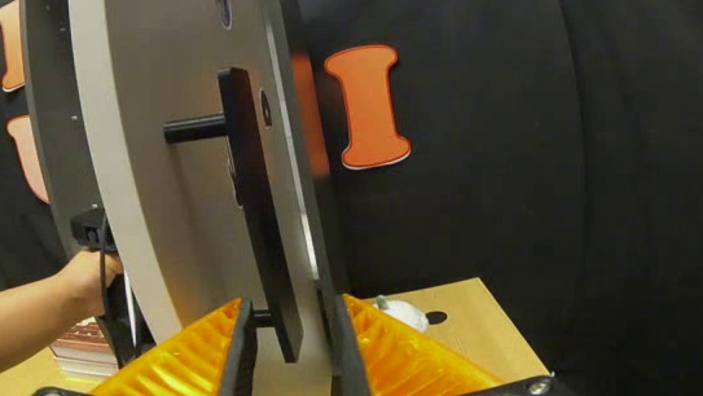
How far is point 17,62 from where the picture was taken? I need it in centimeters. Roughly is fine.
About 64 cm from the camera.
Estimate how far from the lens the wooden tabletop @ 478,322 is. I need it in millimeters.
761 mm or so.
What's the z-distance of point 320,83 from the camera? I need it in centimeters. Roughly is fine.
That's 89 cm.
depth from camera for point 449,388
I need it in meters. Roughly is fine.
0.09 m.
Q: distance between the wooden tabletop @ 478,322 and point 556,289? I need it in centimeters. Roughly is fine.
Just about 36 cm.
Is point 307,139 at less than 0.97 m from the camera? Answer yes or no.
yes
